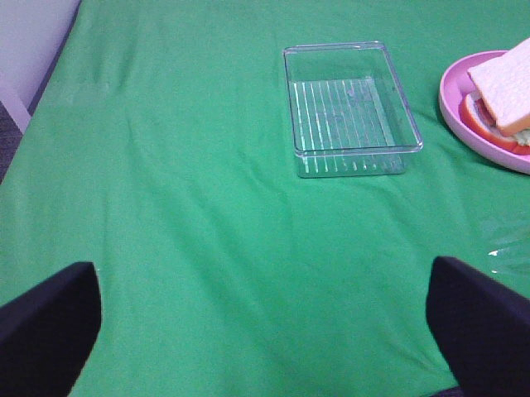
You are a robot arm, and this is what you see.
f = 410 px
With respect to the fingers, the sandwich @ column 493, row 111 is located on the right.
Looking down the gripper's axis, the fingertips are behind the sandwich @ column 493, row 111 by 36.0 centimetres.
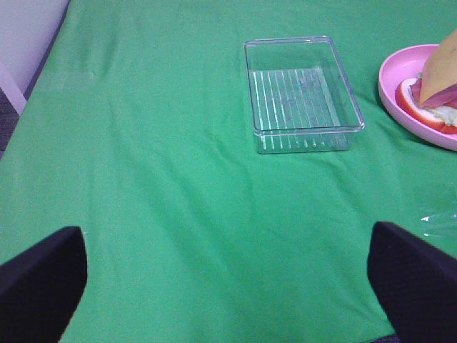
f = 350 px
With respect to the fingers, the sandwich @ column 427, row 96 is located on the right.
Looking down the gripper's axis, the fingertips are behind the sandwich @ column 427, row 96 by 35.6 centimetres.
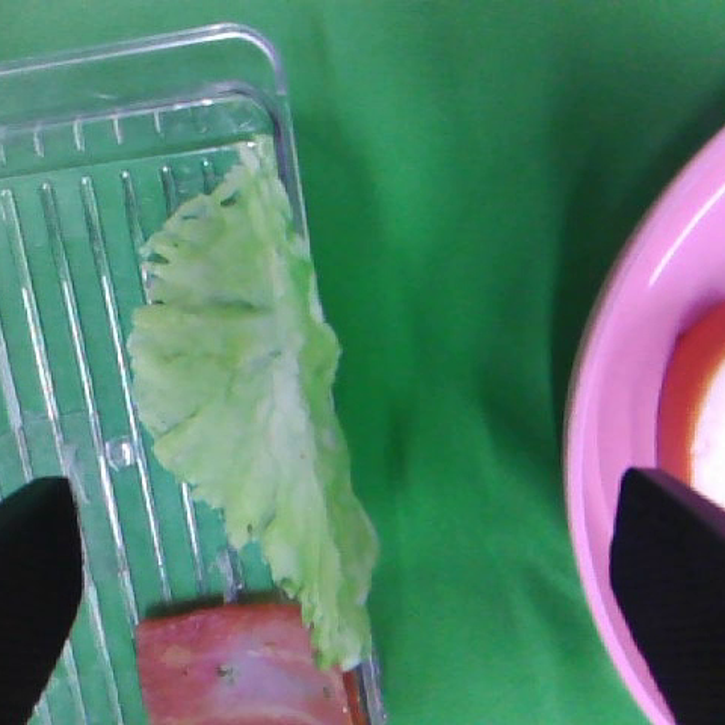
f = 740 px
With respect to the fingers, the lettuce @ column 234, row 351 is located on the left.
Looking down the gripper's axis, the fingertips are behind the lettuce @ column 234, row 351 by 7.6 centimetres.
